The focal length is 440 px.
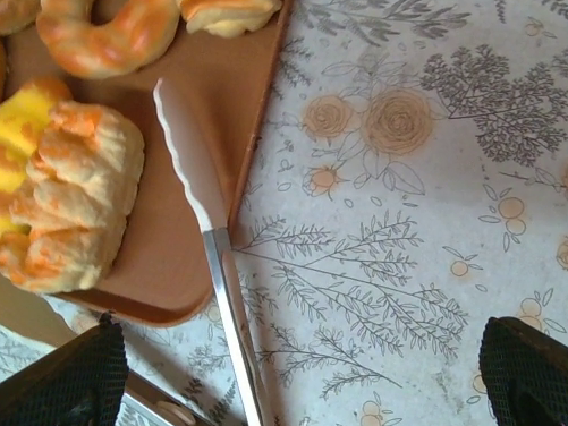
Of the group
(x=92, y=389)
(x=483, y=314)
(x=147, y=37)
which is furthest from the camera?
(x=147, y=37)

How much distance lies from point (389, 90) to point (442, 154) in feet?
0.161

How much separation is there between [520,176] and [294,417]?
0.178 meters

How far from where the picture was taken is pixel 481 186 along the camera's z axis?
23.5cm

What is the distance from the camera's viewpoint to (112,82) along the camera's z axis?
0.972ft

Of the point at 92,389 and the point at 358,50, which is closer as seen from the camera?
the point at 92,389

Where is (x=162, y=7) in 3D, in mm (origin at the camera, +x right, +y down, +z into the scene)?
(-76, -128, 271)

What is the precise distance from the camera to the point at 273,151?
0.875 feet

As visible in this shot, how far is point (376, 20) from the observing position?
10.31 inches

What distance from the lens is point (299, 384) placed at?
24.5 centimetres

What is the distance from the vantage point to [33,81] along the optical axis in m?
0.283

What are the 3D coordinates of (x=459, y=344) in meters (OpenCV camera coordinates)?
(0.091, 0.068, 0.227)

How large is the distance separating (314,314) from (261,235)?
5.5 centimetres

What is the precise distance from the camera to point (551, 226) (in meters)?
0.223

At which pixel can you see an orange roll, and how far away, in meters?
(73,197), 0.243 meters

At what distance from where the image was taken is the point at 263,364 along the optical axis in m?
0.251

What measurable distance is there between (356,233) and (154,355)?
0.460ft

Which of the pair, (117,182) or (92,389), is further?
(117,182)

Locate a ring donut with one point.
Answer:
[108, 1]
